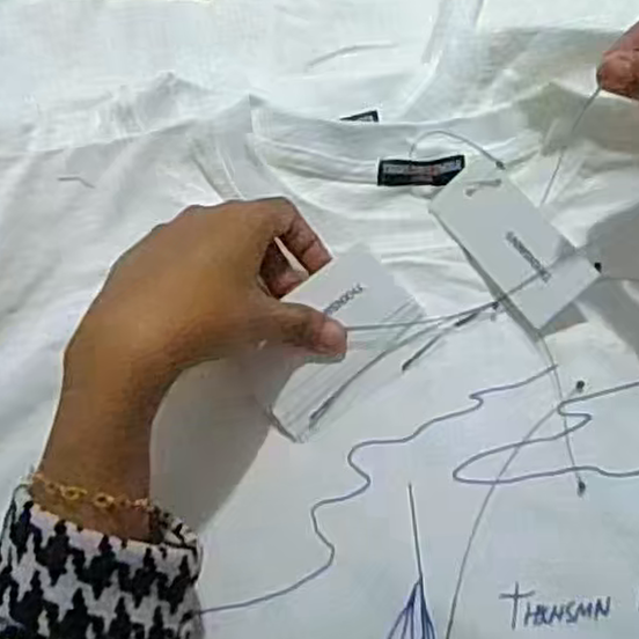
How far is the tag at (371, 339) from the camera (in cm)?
40.2
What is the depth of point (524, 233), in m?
0.406
